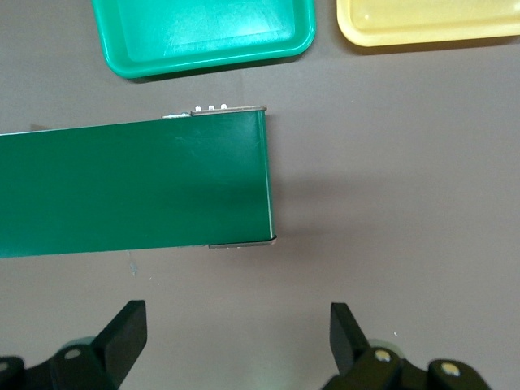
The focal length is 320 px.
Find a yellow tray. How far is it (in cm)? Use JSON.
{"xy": [369, 22], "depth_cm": 37.4}
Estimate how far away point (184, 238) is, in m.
0.372
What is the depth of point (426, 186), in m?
0.421
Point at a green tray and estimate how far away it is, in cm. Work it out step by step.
Position in the image: (154, 36)
Edges: (100, 39), (312, 39)
Size in the image = 312 - 100 = 212 px
Actual size ≈ 25.0 cm
Depth = focal length × actual size / size in the image = 320 × 25.0 / 212 = 37.7 cm
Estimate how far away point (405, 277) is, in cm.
45.5
